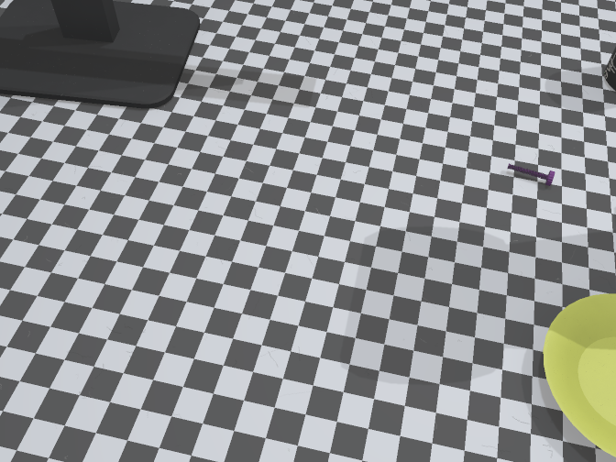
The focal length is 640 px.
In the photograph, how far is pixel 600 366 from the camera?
489 millimetres

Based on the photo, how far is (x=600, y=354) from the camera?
0.495m

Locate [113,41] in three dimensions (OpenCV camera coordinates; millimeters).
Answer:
(-213, -208, 715)

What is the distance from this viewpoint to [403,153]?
0.633 meters

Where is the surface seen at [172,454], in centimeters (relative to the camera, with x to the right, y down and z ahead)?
(-9.3, 15.5, 44.9)

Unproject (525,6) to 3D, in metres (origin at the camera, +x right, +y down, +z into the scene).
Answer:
(0.275, -0.283, 0.797)

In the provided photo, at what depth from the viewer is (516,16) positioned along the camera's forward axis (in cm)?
78.3

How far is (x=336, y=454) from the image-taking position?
45.0cm

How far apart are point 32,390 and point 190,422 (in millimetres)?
119

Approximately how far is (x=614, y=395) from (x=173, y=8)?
615 millimetres

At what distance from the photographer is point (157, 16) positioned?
0.747m

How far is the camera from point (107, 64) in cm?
69.2

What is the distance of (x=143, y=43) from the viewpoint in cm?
71.6

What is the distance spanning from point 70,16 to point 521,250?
0.523 metres

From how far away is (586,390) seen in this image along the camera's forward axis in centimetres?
47.6

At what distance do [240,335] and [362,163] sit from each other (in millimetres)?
217
